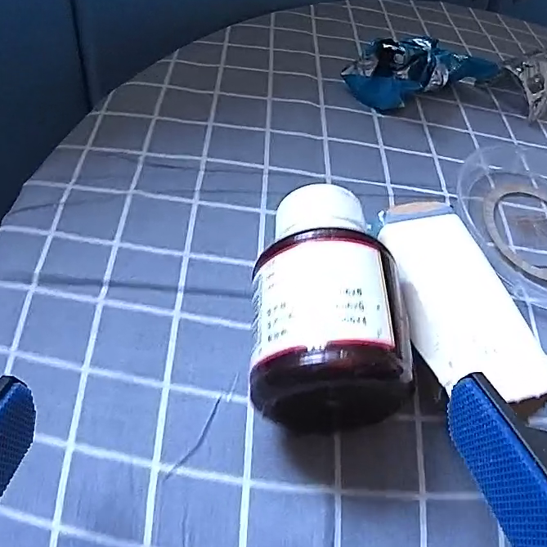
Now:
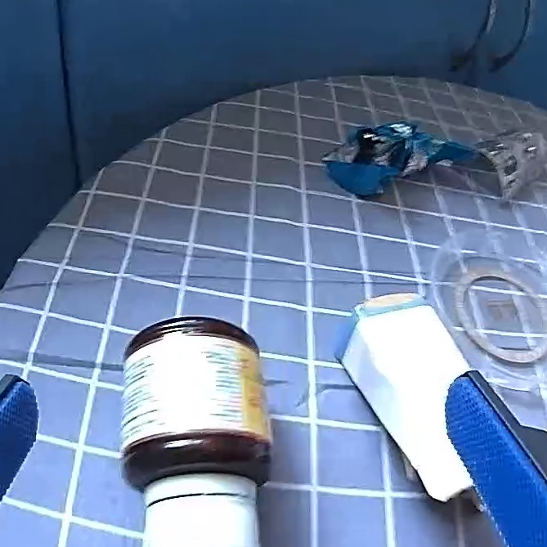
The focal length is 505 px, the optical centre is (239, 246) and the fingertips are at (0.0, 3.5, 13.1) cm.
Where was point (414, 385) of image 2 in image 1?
[443, 301]
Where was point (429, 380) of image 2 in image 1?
[459, 299]
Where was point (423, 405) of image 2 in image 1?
[453, 322]
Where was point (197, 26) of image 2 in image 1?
out of view
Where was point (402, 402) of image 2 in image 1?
[430, 319]
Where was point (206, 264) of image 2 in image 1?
[220, 178]
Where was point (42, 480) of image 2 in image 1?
[44, 407]
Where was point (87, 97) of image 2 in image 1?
[96, 22]
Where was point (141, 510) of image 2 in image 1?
[149, 435]
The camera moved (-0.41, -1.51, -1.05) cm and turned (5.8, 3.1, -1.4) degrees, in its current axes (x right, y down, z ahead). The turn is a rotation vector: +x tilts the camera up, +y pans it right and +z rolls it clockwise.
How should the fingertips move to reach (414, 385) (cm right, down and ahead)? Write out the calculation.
Same point in image 1: (443, 301)
Lens distortion: too large to triangulate
Depth ≈ 15.2 cm
Right of the camera ≈ 5.7 cm
Down from the camera ≈ 4.5 cm
Offset = (right, down, depth) - fingertips = (5.7, 4.5, 15.2) - (0.0, 3.5, 13.1) = (5.7, 1.0, 2.1) cm
Is that point where the fingertips would close? no
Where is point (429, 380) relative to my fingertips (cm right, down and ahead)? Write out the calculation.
Same point in image 1: (459, 299)
Lens distortion: too large to triangulate
Depth ≈ 15.4 cm
Right of the camera ≈ 6.3 cm
Down from the camera ≈ 4.4 cm
Offset = (right, down, depth) - fingertips = (6.3, 4.4, 15.4) - (0.0, 3.5, 13.1) = (6.3, 0.9, 2.3) cm
Is that point where the fingertips would close? no
